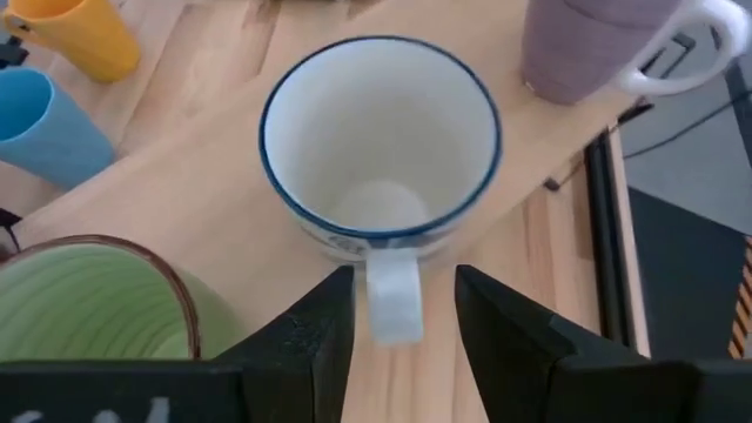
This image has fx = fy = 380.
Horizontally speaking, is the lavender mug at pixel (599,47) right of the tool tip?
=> yes
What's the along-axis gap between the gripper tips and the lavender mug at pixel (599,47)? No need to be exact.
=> 13 centimetres
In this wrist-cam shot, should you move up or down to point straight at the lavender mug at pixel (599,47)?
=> up
